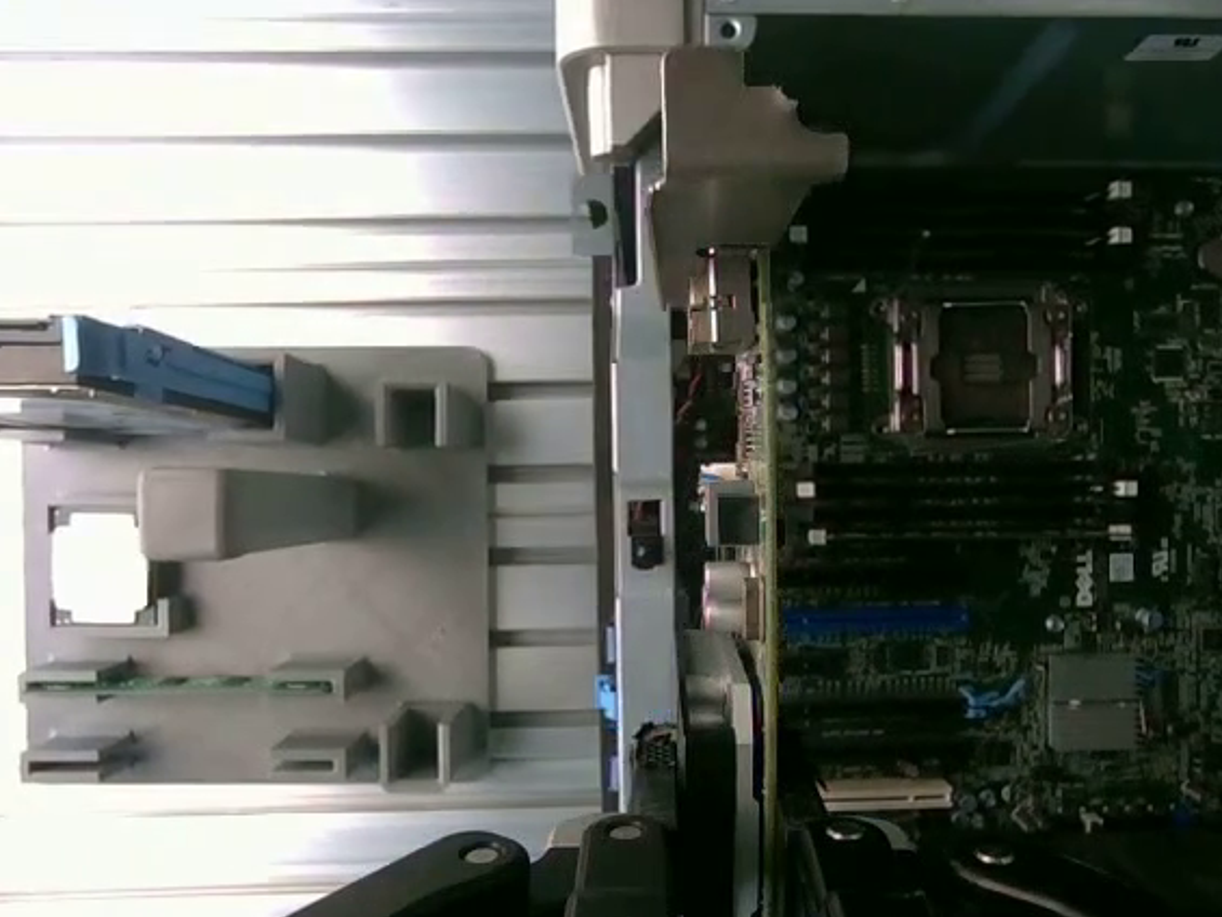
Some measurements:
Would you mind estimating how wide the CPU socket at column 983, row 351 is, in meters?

0.084 meters.

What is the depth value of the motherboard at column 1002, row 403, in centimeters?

39.5 centimeters.

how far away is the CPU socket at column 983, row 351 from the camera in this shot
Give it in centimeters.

39.4 centimeters.

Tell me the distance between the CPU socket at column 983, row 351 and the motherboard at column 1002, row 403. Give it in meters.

0.026 meters.

